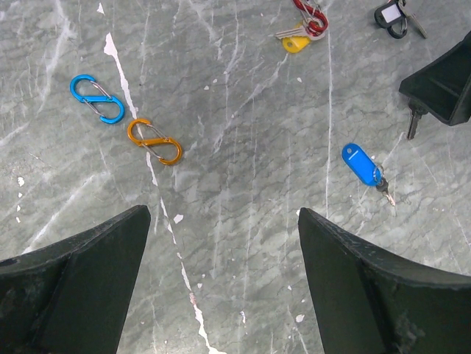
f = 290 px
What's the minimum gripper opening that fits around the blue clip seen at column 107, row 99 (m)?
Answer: 0.018 metres
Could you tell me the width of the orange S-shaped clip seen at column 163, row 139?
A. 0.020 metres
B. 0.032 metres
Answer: A.
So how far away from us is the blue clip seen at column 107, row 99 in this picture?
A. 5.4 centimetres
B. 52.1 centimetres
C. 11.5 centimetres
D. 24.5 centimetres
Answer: D.
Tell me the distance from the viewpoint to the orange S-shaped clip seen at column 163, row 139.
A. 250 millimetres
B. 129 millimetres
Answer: A.
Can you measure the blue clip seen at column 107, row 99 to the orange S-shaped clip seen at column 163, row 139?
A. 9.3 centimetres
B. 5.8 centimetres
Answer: B.
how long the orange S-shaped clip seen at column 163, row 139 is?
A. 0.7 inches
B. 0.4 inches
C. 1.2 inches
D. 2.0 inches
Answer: D.
